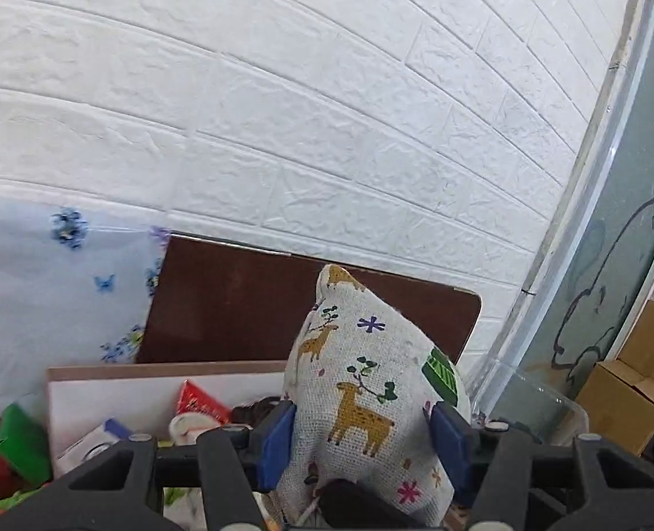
| distance from the brown cardboard box @ (142, 378) to the white printed plastic bag @ (17, 310) (centimeters) | 13.9 |
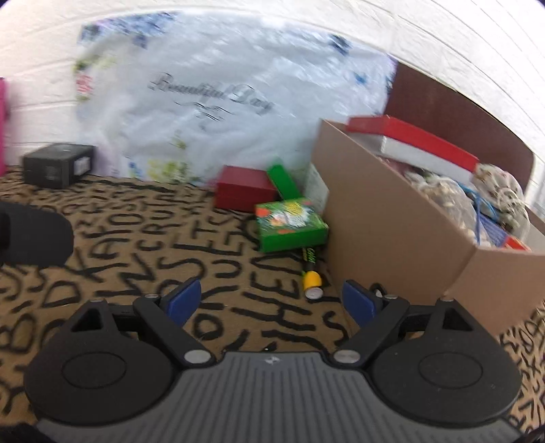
| distance from the cardboard box @ (391, 218) to the dark red box @ (244, 190) (centimeters) | 18.6 |
